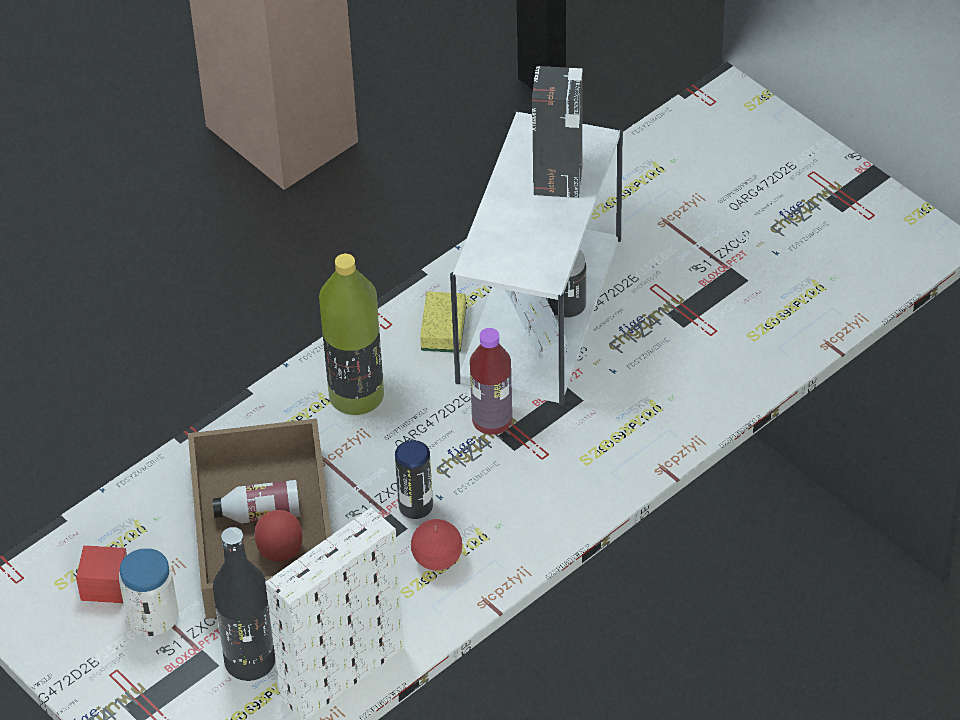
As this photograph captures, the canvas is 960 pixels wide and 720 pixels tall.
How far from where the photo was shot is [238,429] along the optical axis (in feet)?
15.322

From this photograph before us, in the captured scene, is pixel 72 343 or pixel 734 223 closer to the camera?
pixel 734 223

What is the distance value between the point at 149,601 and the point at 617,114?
7.770 ft

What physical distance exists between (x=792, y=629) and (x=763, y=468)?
1.254 ft

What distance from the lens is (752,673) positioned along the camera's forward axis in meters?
5.549

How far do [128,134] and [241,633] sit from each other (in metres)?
2.339

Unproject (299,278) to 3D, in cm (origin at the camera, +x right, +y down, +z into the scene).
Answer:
(-36.9, -16.7, 621.2)

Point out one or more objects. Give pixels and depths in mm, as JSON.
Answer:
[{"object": "box", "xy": [557, 131], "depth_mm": 4617}, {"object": "can", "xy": [414, 479], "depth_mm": 4564}]

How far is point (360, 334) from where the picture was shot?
15.222 feet

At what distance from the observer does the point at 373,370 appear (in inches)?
185.84

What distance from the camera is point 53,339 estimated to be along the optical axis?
20.079 feet

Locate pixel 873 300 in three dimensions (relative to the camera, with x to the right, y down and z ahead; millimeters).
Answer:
(636, -96, 4911)

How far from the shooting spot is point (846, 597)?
5.655 m

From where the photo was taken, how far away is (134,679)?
175.67 inches

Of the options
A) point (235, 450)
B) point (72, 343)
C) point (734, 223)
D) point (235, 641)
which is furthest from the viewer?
point (72, 343)

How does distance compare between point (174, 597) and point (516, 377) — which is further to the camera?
point (516, 377)

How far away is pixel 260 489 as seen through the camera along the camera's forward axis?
181.59 inches

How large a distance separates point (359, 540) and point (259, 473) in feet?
1.601
